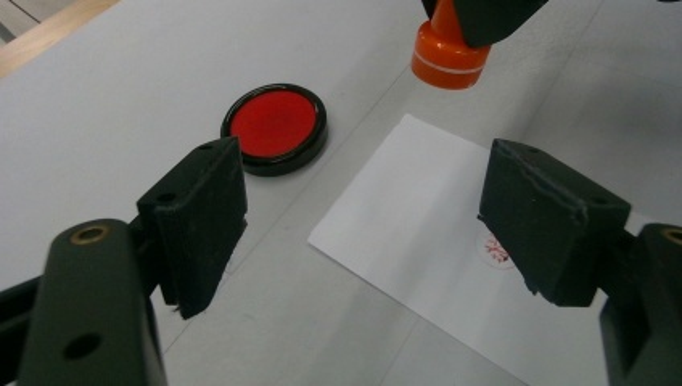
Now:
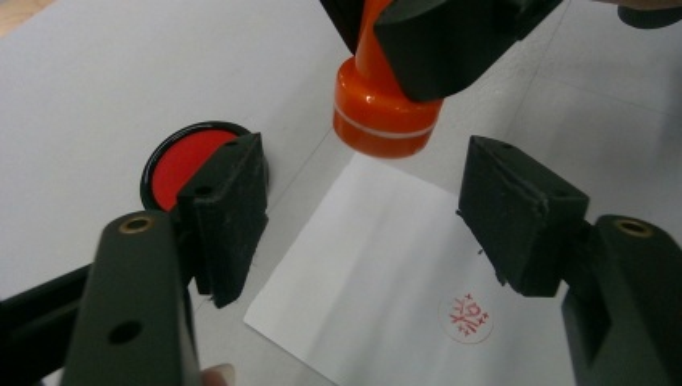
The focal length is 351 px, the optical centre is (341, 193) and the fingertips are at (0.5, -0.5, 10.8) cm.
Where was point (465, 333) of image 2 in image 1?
[498, 261]
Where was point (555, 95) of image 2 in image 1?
[588, 74]
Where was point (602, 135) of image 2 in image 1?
[630, 109]
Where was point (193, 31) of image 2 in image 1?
[265, 11]
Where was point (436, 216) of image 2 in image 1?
[465, 165]
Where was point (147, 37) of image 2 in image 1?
[223, 16]
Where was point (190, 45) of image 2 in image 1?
[263, 23]
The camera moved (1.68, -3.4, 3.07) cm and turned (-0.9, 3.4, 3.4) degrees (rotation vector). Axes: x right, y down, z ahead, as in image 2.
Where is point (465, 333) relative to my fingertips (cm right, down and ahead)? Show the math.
Same point in image 1: (498, 261)
Lens distortion: small
With the camera's turn undone = (498, 261) rotated by (0.9, -3.4, -3.4) degrees = (477, 245)
Parallax in y = 245 − 333 = -88 px
Pixels from centre = 245 − 193 = 52 px
Depth = (focal length × move down − pixels from centre × move ahead) ÷ parallax = (351 × (-3.4) − 52 × 3.07) ÷ (-88) = (-1193.4 − 159.64) ÷ (-88) = -1353.04 ÷ (-88) = 15.4 cm
Right of the camera = (x − centre x) × depth ÷ focal length = (465 − 341) × 15.4 ÷ 351 = 5.4 cm
Down from the camera = (y − centre y) × depth ÷ focal length = (333 − 193) × 15.4 ÷ 351 = 6.1 cm
Offset = (right, down, depth) − fingertips = (5.4, 6.1, 15.4) − (0.5, -0.5, 10.8) = (4.9, 6.6, 4.6) cm
Between the fingers? no
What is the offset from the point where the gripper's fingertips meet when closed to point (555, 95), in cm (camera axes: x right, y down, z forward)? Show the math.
Same point in image 1: (588, 74)
Lens distortion: small
With the camera's turn undone = (588, 74) rotated by (0.9, -3.4, -3.4) degrees = (552, 59)
Parallax in y = 59 − 95 = -36 px
Pixels from centre = 59 − 193 = -134 px
Depth = (focal length × move down − pixels from centre × move ahead) ÷ parallax = (351 × (-3.4) − (-134) × 3.07) ÷ (-36) = (-1193.4 − (-411.38)) ÷ (-36) = -782.02 ÷ (-36) = 21.7 cm
Right of the camera ≈ 13.5 cm
Down from the camera ≈ -6.1 cm
Offset = (right, down, depth) − fingertips = (13.5, -6.1, 21.7) − (0.5, -0.5, 10.8) = (13.0, -5.6, 10.9) cm
Between the fingers? no
